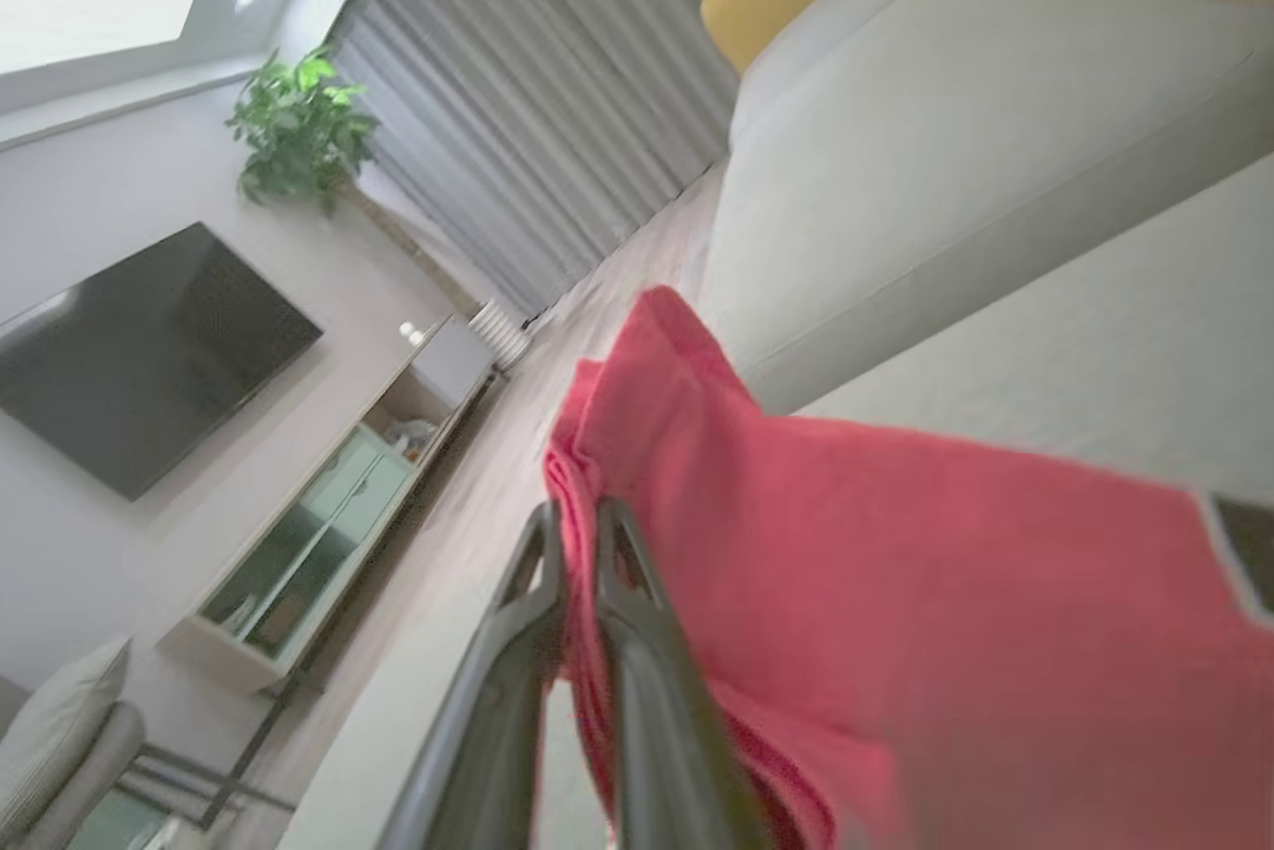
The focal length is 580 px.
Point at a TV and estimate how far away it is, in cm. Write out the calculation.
Pixel: (132, 355)
Edge pixels: (76, 284), (210, 435)
Size in the image = √((210 - 76)² + (435 - 284)²) = 202 px
True size ≈ 73.0 cm
Depth = focal length × true size / size in the image = 580 × 73.0 / 202 = 209.6 cm
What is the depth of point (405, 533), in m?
2.670
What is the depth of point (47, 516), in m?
1.827
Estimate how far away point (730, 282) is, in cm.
70.3
